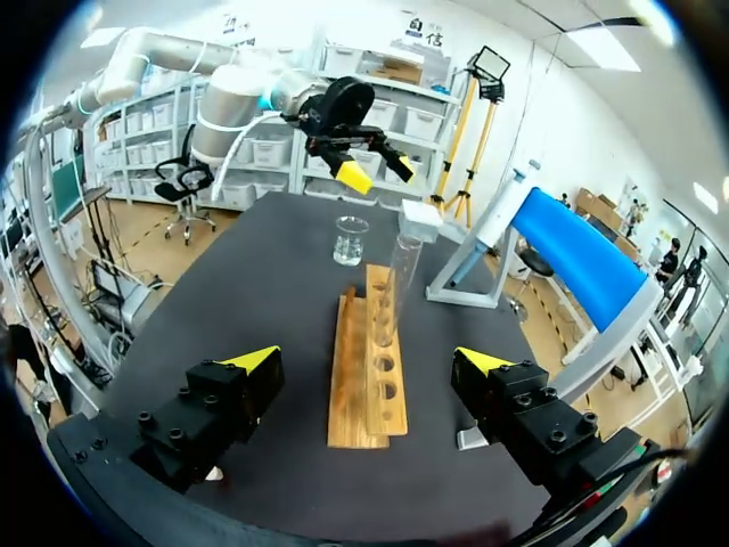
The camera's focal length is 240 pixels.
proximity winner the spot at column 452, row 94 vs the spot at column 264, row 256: The spot at column 264, row 256.
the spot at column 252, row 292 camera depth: 37.8 centimetres.
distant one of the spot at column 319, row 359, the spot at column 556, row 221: The spot at column 319, row 359.
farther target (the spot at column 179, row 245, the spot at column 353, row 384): The spot at column 179, row 245.
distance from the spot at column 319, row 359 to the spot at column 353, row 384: 6.3 centimetres.
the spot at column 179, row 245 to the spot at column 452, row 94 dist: 278.8 centimetres.
